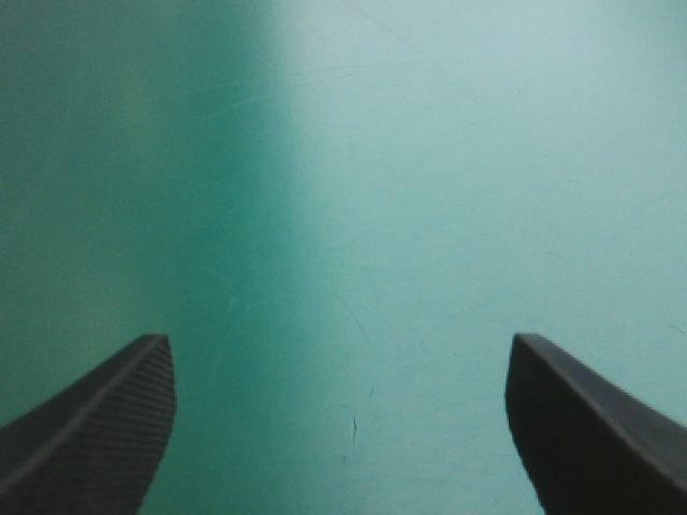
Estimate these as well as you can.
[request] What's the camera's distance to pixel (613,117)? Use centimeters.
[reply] 33.1 centimeters
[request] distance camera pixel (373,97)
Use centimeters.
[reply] 34.7 centimeters
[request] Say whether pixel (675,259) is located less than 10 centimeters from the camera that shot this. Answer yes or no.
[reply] No
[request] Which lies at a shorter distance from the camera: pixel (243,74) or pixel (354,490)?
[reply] Pixel (354,490)
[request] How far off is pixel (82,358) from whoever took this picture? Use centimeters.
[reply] 22.6 centimeters
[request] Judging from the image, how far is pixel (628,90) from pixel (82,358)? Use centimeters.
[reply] 35.3 centimeters
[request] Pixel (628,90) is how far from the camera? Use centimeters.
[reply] 34.9 centimeters
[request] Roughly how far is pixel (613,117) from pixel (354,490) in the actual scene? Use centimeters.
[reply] 27.0 centimeters
